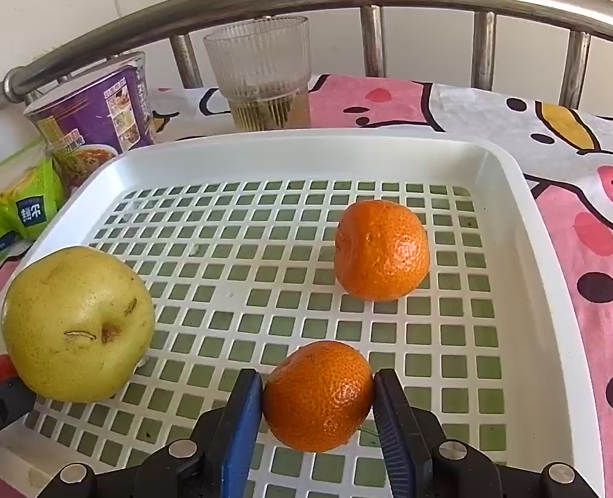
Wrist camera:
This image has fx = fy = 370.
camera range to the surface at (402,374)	14.3 cm
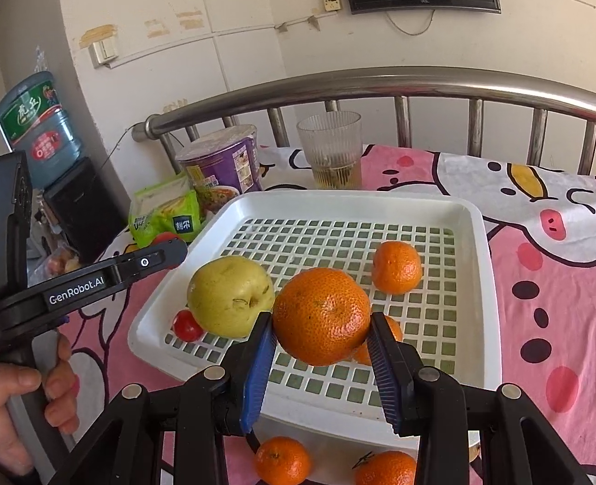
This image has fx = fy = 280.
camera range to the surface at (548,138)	99.3 cm
